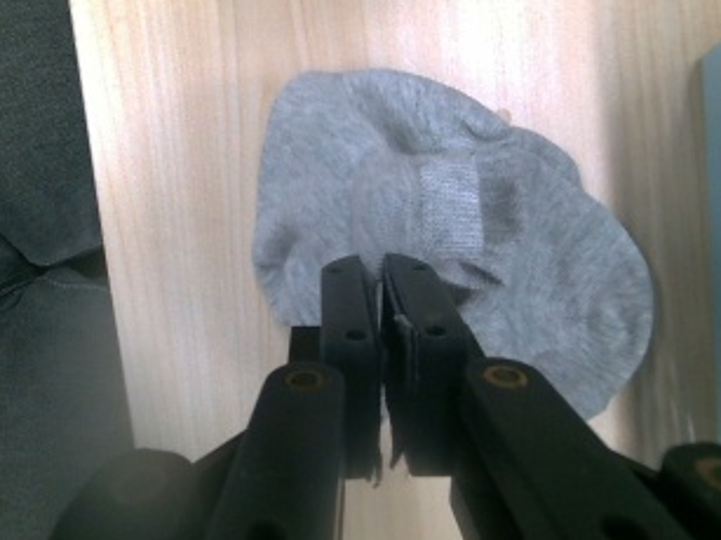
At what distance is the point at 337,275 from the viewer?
0.108m

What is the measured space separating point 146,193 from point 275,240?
5.6 centimetres

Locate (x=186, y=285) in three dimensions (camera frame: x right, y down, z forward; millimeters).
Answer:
(-66, 6, 189)

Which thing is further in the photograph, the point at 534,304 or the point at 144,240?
the point at 144,240

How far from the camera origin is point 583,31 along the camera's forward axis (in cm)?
17.2

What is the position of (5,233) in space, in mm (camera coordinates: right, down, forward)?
(-216, -22, 296)

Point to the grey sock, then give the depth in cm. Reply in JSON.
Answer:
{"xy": [536, 257], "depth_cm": 15.9}

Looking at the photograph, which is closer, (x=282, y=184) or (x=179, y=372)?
(x=282, y=184)

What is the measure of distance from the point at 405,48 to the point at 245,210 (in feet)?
0.262

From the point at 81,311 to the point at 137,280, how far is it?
0.159m

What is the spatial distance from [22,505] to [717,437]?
0.344 metres

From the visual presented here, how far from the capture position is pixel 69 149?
0.915 feet

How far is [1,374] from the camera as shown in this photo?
288 millimetres

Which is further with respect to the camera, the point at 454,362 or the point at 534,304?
the point at 534,304

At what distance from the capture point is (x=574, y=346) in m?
0.162

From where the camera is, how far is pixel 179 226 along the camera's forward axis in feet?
0.612

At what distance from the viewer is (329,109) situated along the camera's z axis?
16.4 cm

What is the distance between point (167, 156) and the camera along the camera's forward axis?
184 mm
